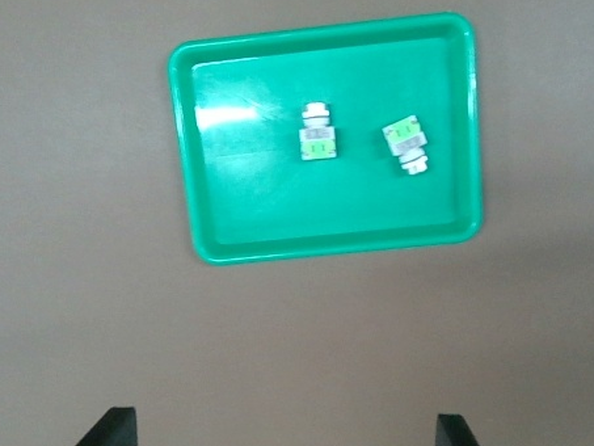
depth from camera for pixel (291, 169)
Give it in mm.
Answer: Pixel (291, 169) appears at a camera distance of 609 millimeters.
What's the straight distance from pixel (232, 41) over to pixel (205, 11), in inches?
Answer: Pixel (205, 11) lies at a distance from pixel (232, 41) of about 2.2 inches.
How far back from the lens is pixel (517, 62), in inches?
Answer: In camera coordinates, pixel (517, 62) has a depth of 22.7 inches.
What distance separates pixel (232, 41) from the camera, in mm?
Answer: From the lens, pixel (232, 41) is about 568 millimeters away.
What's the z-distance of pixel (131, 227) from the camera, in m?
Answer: In this image, the depth of pixel (131, 227) is roughly 0.631 meters.
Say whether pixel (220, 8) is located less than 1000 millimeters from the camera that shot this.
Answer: yes
